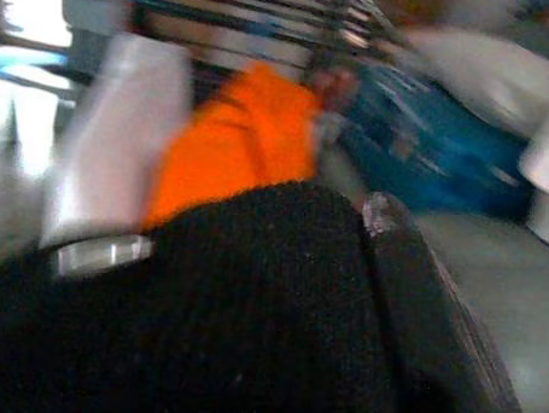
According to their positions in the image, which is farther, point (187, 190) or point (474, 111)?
point (474, 111)

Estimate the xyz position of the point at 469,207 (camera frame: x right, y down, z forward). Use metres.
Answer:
(0.403, 0.001, 0.988)

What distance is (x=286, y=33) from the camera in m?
0.741

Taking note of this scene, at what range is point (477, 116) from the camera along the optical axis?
1056 millimetres

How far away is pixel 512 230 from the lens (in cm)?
91.1

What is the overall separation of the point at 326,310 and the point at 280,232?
1.5cm

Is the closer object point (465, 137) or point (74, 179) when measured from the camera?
point (74, 179)

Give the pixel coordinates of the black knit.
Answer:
[210,329]

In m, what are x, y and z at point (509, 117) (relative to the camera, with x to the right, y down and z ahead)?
(0.487, -0.183, 0.982)

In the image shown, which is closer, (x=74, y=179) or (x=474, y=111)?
(x=74, y=179)

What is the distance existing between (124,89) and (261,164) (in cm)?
23.6

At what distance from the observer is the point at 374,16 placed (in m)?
1.011

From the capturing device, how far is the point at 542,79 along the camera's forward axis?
3.160ft

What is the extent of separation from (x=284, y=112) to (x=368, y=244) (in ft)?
2.422

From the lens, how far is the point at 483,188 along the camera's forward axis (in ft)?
3.195

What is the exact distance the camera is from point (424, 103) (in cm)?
109.0

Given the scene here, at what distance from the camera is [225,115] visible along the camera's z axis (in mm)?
714
